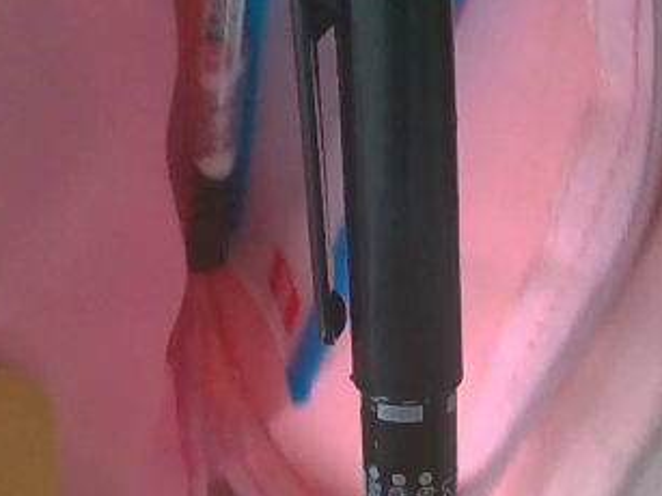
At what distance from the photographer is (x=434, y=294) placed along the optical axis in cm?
7.3

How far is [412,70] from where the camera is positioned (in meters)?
0.068

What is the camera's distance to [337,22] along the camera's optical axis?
0.236 feet

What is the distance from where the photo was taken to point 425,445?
7.5 cm

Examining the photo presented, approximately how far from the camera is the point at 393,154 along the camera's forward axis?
0.229 ft

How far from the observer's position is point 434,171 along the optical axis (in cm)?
7.1

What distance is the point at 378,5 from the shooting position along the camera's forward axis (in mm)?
68

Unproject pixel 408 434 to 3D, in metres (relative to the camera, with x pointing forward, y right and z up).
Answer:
(0.075, 0.007, -0.017)

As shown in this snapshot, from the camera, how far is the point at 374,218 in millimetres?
72

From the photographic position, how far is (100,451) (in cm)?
16.9
